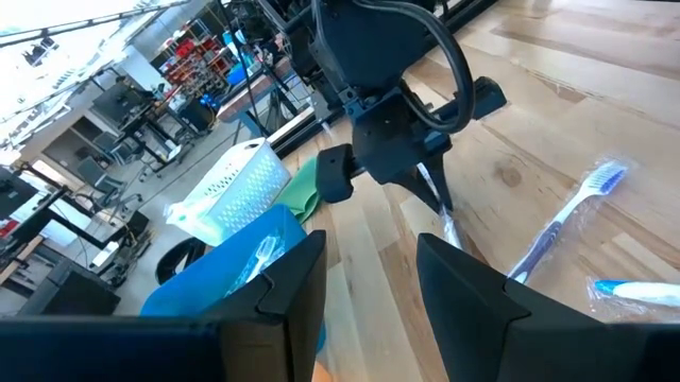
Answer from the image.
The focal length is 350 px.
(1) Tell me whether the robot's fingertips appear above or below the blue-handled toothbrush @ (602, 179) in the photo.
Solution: Below
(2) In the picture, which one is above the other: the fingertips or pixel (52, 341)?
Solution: The fingertips
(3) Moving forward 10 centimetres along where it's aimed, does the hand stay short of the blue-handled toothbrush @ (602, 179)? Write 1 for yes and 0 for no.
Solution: 1
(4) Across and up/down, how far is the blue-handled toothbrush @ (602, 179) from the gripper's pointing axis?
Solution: Right: 8 inches and down: 1 inch
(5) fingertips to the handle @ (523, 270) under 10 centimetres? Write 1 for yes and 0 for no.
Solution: 0
